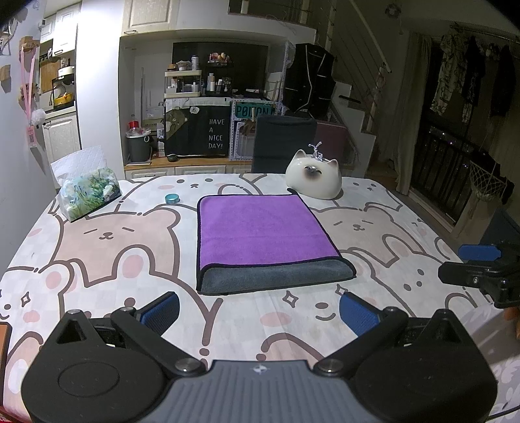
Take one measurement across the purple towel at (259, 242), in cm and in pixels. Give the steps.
Physical size ≈ 29.6 cm
Opposite edges: (198, 245), (331, 240)
Apparent size = √((331 - 198)² + (245 - 240)²) = 133 px
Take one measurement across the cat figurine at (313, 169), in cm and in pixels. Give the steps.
Physical size ≈ 16.7 cm
Opposite edges: (292, 158), (341, 184)
Apparent size = √((341 - 292)² + (184 - 158)²) = 55 px
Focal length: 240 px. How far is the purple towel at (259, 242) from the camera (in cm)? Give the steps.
Distance = focal length · physical size / apparent size = 240 · 29.6 / 133 = 53.4 cm
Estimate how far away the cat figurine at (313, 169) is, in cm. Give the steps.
Distance = focal length · physical size / apparent size = 240 · 16.7 / 55 = 72.9 cm
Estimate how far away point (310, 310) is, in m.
0.391
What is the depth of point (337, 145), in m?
2.114
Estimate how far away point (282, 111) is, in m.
1.988
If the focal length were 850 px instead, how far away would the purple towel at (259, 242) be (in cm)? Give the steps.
Distance = focal length · physical size / apparent size = 850 · 29.6 / 133 = 189.2 cm
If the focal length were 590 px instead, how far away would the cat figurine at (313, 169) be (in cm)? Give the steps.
Distance = focal length · physical size / apparent size = 590 · 16.7 / 55 = 179.1 cm
